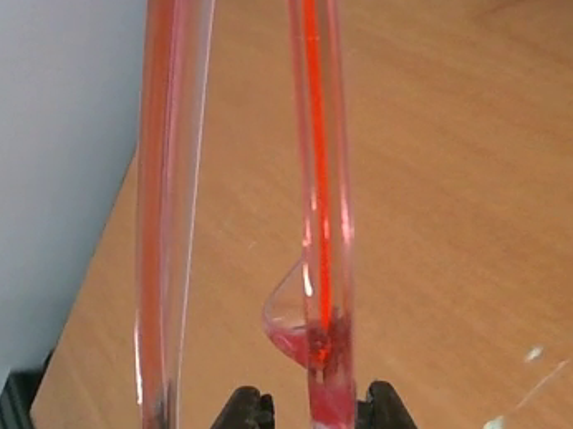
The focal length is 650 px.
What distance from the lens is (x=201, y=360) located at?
46.3cm

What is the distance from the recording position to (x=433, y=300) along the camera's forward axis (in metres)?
0.32

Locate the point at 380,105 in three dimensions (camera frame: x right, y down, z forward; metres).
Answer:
(0.055, -0.064, 0.374)

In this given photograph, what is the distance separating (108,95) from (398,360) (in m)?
0.43

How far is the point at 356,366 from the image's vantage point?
35.1 cm

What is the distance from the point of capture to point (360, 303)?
0.36 meters

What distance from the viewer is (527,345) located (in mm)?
280

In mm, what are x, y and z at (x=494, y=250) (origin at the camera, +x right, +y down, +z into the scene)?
(97, 17, 300)

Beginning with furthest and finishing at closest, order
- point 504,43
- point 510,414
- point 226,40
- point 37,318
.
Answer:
point 37,318
point 226,40
point 504,43
point 510,414

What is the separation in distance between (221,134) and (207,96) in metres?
0.05

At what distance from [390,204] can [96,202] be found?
1.353ft

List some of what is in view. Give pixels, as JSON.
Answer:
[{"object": "nose bridge", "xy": [332, 406]}]

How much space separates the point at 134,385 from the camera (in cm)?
52.3

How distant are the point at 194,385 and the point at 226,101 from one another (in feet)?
0.69

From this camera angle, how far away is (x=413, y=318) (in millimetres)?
329

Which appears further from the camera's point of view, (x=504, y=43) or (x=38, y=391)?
(x=38, y=391)

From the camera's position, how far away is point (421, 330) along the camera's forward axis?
0.32 metres

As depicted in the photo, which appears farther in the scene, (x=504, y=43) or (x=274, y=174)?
(x=274, y=174)
